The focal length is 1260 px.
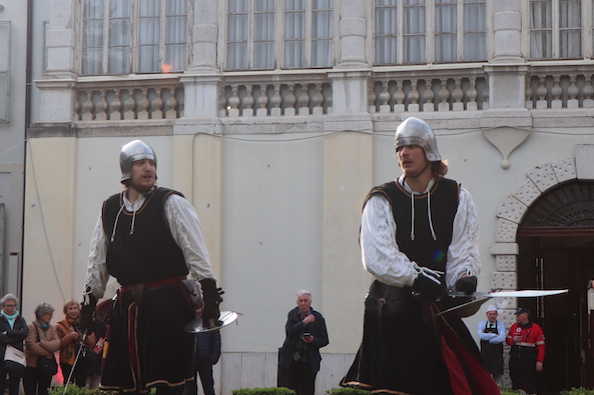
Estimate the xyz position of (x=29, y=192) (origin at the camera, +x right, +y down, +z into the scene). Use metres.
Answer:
(-4.52, -0.09, 21.39)

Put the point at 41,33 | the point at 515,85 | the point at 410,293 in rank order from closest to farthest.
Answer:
the point at 410,293, the point at 515,85, the point at 41,33

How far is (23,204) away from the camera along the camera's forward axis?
23.1m

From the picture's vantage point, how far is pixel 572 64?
19.7 meters

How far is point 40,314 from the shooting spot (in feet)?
51.0

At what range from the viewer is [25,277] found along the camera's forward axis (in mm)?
21267

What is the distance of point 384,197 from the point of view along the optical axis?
7137 mm

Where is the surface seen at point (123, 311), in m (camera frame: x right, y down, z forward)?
(-1.07, 0.71, 7.86)

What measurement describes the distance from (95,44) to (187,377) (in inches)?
573

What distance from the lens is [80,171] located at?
21.3 metres

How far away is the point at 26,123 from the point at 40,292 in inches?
154

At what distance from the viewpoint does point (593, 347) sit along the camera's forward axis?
2143 cm

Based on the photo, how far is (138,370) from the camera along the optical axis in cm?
775

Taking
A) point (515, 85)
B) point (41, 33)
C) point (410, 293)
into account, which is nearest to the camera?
point (410, 293)

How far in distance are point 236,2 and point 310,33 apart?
141 cm

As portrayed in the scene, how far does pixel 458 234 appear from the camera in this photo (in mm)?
7090

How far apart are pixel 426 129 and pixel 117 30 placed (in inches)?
601

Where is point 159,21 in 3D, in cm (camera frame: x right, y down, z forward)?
(-235, -302, 2152)

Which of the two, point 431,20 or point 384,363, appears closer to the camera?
point 384,363

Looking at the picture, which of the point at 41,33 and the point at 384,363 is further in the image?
the point at 41,33

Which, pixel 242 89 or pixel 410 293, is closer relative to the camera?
pixel 410 293

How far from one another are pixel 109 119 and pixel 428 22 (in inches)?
222

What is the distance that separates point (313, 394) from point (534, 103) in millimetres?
7104
